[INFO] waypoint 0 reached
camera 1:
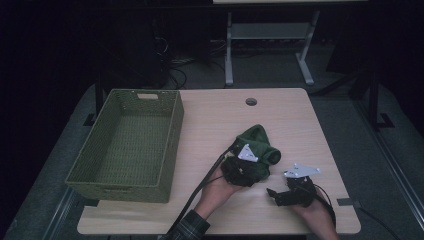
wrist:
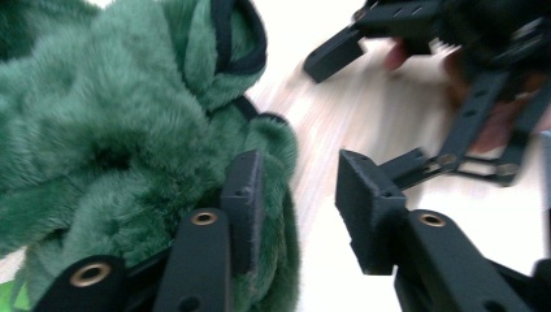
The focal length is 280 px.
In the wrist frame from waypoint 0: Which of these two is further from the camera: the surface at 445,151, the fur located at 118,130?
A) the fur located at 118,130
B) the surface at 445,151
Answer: B
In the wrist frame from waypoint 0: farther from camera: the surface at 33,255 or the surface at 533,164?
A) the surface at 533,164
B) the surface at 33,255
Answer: A
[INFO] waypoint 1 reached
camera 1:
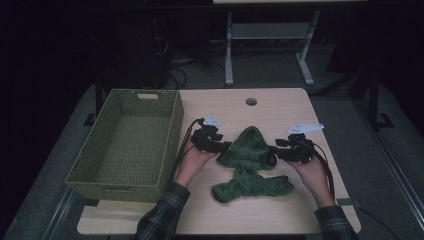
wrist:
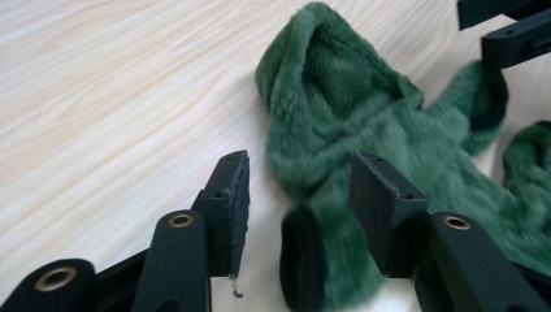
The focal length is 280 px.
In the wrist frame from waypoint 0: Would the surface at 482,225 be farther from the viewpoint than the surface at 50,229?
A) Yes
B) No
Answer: A
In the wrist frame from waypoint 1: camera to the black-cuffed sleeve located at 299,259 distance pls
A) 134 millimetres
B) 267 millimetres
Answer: A
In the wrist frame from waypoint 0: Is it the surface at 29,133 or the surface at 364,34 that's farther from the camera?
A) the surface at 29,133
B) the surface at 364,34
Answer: B
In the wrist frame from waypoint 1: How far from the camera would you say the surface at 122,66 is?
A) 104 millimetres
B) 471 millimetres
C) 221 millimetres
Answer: C
